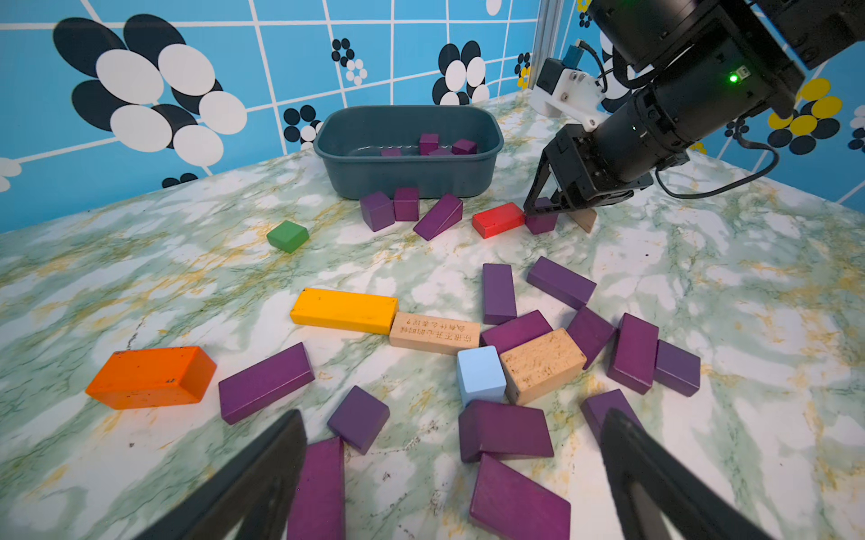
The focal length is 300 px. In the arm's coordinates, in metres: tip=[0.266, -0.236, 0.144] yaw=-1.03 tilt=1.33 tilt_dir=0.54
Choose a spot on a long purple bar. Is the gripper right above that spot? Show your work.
Long purple bar: at (280, 374)
Where the gripper would land: (443, 520)
Offset right in the picture ≈ -0.124 m
Offset up in the picture ≈ 0.078 m
Picture right, in the arm's axes = (cos(yaw), sin(yaw)) = (cos(-1.03), sin(-1.03)) = (0.515, -0.857)
Picture up, in the arm's axes = (-sin(yaw), cos(yaw)) = (0.857, 0.515)
Move = offset right · picture right + offset up · picture up = -0.124 · (0.515, -0.857) + 0.078 · (0.857, 0.515) = (0.003, 0.146) m
Goal = tip + move = (0.266, -0.236) + (0.003, 0.146) = (0.269, -0.090) m
Length of the move = √(0.003² + 0.146²) = 0.146 m
Lined up (within 0.02 m)? 0.146 ≥ 0.02, so no
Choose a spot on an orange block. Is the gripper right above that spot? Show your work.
Orange block: at (154, 377)
Where the gripper would land: (443, 520)
Offset right in the picture ≈ -0.201 m
Offset up in the picture ≈ 0.067 m
Picture right, in the arm's axes = (cos(yaw), sin(yaw)) = (cos(-1.03), sin(-1.03)) = (0.515, -0.857)
Picture up, in the arm's axes = (-sin(yaw), cos(yaw)) = (0.857, 0.515)
Move = offset right · picture right + offset up · picture up = -0.201 · (0.515, -0.857) + 0.067 · (0.857, 0.515) = (-0.046, 0.207) m
Goal = tip + move = (0.266, -0.236) + (-0.046, 0.207) = (0.220, -0.029) m
Length of the move = √((-0.046)² + 0.207²) = 0.212 m
Lined up (within 0.02 m)? 0.212 ≥ 0.02, so no
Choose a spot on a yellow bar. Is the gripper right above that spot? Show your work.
Yellow bar: at (338, 310)
Where the gripper would land: (443, 520)
Offset right in the picture ≈ -0.095 m
Offset up in the picture ≈ 0.134 m
Picture right, in the arm's axes = (cos(yaw), sin(yaw)) = (cos(-1.03), sin(-1.03)) = (0.515, -0.857)
Picture up, in the arm's axes = (-sin(yaw), cos(yaw)) = (0.857, 0.515)
Move = offset right · picture right + offset up · picture up = -0.095 · (0.515, -0.857) + 0.134 · (0.857, 0.515) = (0.066, 0.150) m
Goal = tip + move = (0.266, -0.236) + (0.066, 0.150) = (0.332, -0.086) m
Length of the move = √(0.066² + 0.150²) = 0.164 m
Lined up (within 0.02 m)? 0.164 ≥ 0.02, so no
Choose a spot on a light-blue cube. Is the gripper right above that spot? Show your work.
Light-blue cube: at (482, 381)
Where the gripper would land: (443, 520)
Offset right in the picture ≈ 0.026 m
Offset up in the picture ≈ 0.066 m
Picture right, in the arm's axes = (cos(yaw), sin(yaw)) = (cos(-1.03), sin(-1.03)) = (0.515, -0.857)
Picture up, in the arm's axes = (-sin(yaw), cos(yaw)) = (0.857, 0.515)
Move = offset right · picture right + offset up · picture up = 0.026 · (0.515, -0.857) + 0.066 · (0.857, 0.515) = (0.070, 0.012) m
Goal = tip + move = (0.266, -0.236) + (0.070, 0.012) = (0.336, -0.224) m
Length of the move = √(0.070² + 0.012²) = 0.071 m
Lined up (within 0.02 m)? 0.071 ≥ 0.02, so no
